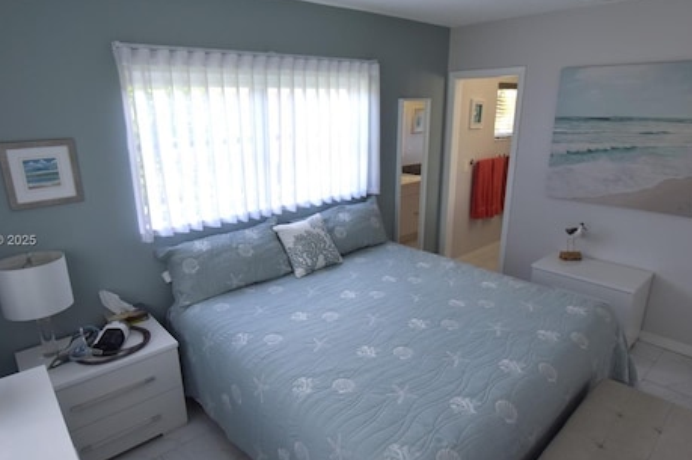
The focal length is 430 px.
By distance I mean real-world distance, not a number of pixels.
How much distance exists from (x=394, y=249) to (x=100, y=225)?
2000 millimetres

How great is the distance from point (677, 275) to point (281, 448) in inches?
118

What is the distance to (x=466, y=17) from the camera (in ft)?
11.8

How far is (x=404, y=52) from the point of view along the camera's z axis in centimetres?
368

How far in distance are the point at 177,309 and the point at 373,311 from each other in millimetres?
1123

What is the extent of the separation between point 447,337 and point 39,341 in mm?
2084

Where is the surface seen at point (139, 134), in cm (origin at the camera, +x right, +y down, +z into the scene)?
(-113, -52, 231)

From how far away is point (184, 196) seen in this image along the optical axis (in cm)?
253

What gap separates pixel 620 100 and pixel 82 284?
3.66 m

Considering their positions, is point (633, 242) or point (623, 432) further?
point (633, 242)

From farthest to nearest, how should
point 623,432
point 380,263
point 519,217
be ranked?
point 519,217 → point 380,263 → point 623,432

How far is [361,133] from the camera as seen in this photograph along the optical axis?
11.3 feet

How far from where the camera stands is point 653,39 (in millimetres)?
3017

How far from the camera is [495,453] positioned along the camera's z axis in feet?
4.90

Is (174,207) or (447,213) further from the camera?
(447,213)

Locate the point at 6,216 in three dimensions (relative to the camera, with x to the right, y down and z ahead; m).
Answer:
(-1.62, -0.06, 1.99)

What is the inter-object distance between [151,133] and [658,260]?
349 centimetres

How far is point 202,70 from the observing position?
97.0 inches

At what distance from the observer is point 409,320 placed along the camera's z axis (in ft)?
7.35

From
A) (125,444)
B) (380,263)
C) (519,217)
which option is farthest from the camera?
(519,217)

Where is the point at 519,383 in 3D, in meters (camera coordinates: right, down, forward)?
(0.68, 0.61, 1.74)

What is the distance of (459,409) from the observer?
1.58 meters

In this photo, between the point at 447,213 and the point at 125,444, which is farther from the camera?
the point at 447,213
